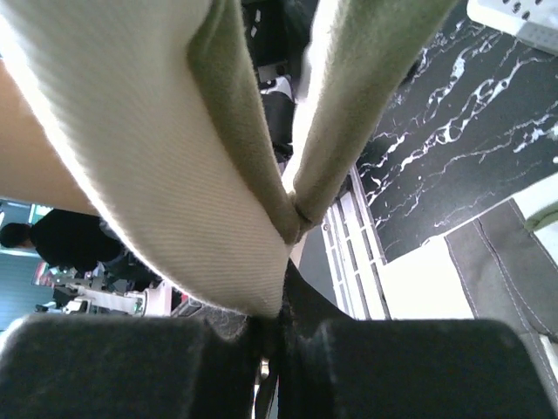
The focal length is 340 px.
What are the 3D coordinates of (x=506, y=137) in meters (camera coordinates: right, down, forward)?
(0.215, -0.072, 0.320)

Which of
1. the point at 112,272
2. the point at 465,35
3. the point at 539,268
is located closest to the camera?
the point at 539,268

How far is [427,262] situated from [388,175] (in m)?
0.131

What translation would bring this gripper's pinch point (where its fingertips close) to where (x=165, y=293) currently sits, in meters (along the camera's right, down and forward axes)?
(-0.350, 0.228, 0.900)

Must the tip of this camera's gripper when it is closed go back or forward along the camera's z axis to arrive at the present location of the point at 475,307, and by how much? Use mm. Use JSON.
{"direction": "forward", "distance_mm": 152}

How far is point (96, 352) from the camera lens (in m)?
0.031

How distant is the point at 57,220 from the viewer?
2.459m

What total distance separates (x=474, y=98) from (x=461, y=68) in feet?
0.148

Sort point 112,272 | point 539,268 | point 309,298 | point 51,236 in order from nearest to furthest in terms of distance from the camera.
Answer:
point 309,298, point 539,268, point 51,236, point 112,272

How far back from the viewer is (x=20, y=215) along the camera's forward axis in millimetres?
3042

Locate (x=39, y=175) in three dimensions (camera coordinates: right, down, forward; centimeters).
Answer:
(-79.9, -12.7, 112.7)

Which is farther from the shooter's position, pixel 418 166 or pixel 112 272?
pixel 112 272

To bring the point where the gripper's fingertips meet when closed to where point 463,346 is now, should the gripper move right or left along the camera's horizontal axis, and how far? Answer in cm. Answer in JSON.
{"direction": "right", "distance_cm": 2.0}

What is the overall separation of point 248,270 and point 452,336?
0.168 ft

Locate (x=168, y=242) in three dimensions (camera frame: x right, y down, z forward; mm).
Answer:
(-20, 5, 62)

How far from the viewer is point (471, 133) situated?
352mm

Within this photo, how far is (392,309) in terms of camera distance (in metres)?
0.388

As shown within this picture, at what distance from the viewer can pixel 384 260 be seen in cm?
41.6

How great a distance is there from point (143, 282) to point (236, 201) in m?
3.348

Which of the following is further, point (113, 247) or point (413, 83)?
point (113, 247)

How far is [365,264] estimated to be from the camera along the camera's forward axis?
440mm

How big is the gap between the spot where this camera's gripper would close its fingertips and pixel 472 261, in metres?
0.248

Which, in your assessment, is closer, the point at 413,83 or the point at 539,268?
the point at 539,268

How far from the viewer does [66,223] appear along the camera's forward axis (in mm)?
2483

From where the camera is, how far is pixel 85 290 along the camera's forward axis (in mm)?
1065

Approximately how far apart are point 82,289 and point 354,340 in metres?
1.237

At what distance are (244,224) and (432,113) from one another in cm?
39.3
